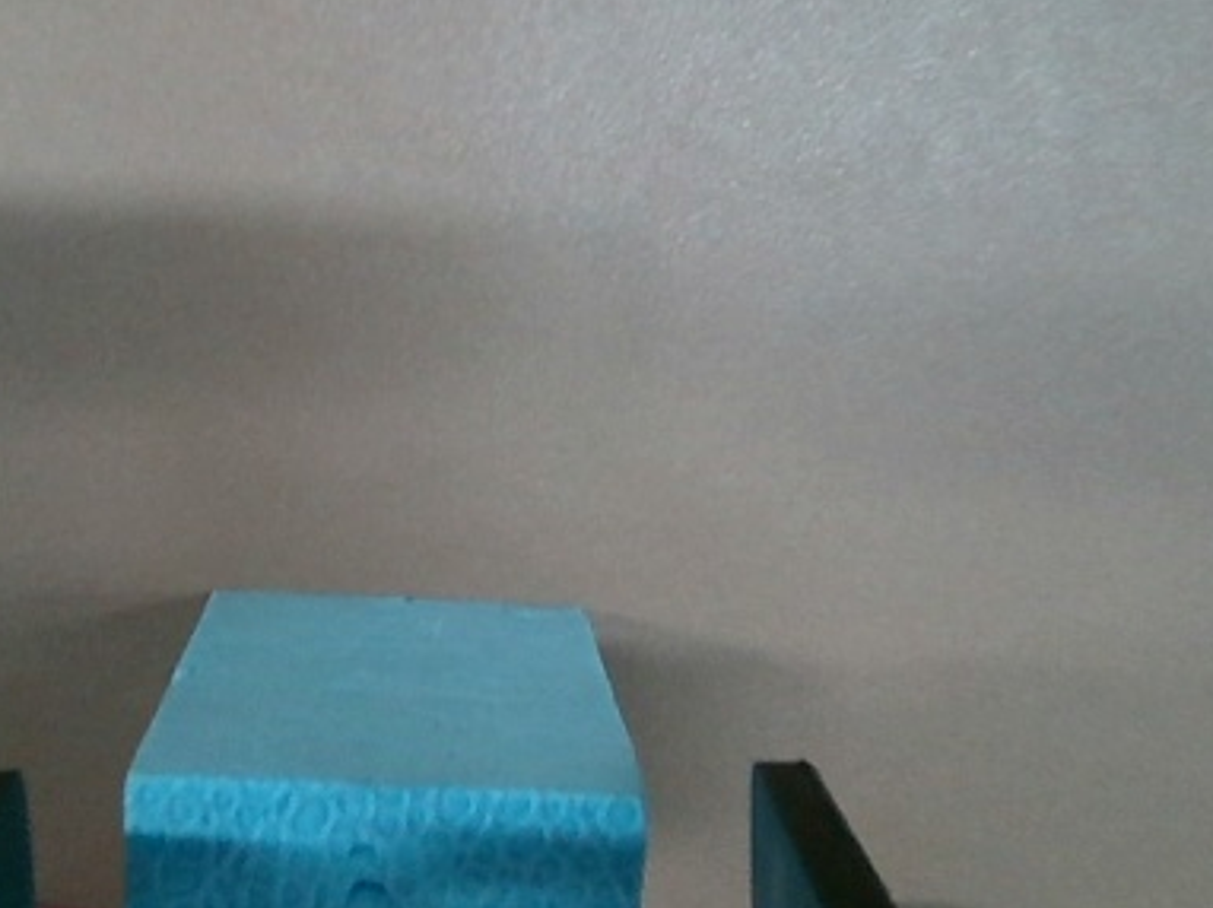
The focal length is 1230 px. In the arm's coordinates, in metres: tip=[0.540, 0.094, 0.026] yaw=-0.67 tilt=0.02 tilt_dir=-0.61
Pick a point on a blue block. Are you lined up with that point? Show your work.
Blue block: pixel (385, 792)
Going straight down, the gripper lands at: (393, 782)
Offset right in the picture ~ 0.000 m
Offset up in the picture ~ 0.013 m
Picture right, in the arm's axes = (cos(yaw), sin(yaw)) = (cos(-0.67), sin(-0.67)) = (0.784, -0.621)
Picture up, in the arm's axes = (-sin(yaw), cos(yaw)) = (0.621, 0.784)
Move = offset right * picture right + offset up * picture up = 0.000 * (0.784, -0.621) + 0.013 * (0.621, 0.784) = (0.008, 0.010) m
Target = tip + move = (0.540, 0.094) + (0.008, 0.010) = (0.548, 0.104) m
Distance to move = sqrt(0.008**2 + 0.010**2) = 0.013 m
Lined up (within 0.02 m)? 0.013 < 0.02, so yes
